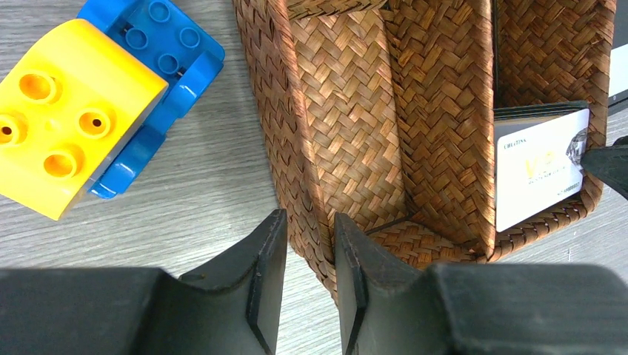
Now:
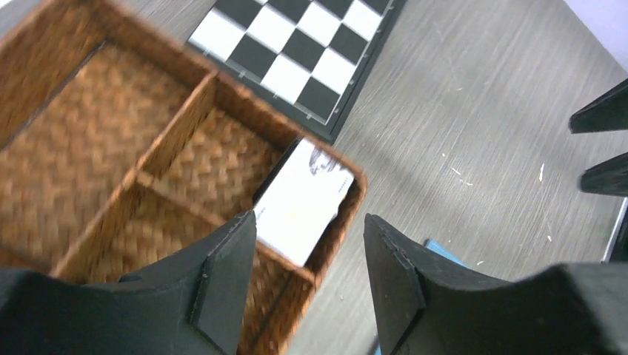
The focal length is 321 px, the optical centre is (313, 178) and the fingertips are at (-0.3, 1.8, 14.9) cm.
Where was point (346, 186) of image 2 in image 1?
[571, 191]
